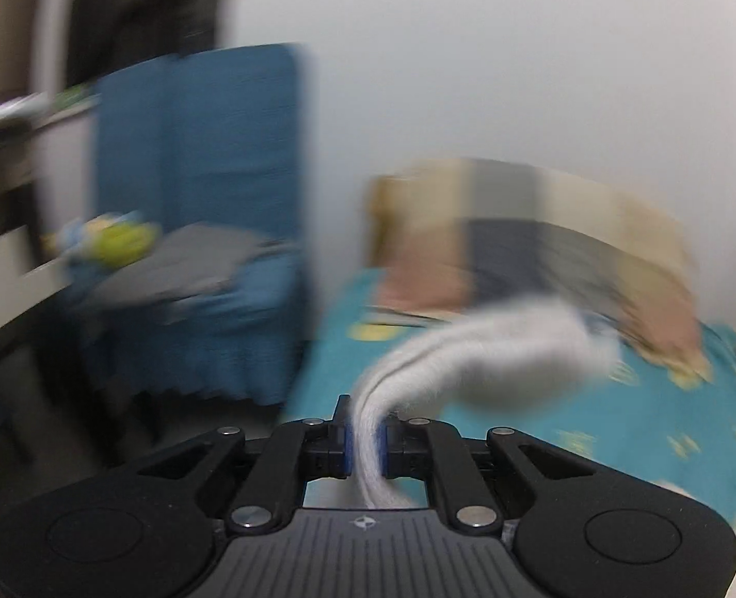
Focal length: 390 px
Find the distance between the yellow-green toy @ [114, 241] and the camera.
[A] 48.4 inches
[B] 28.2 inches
B
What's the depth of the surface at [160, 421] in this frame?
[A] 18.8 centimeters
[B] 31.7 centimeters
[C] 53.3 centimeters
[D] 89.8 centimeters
D
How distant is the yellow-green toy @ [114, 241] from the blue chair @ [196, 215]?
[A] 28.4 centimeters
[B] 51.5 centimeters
A
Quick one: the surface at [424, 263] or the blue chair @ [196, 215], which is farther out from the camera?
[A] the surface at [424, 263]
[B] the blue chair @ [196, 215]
B
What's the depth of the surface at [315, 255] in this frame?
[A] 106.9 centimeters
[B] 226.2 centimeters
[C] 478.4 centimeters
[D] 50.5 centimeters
A
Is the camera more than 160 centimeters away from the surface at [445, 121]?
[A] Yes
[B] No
B
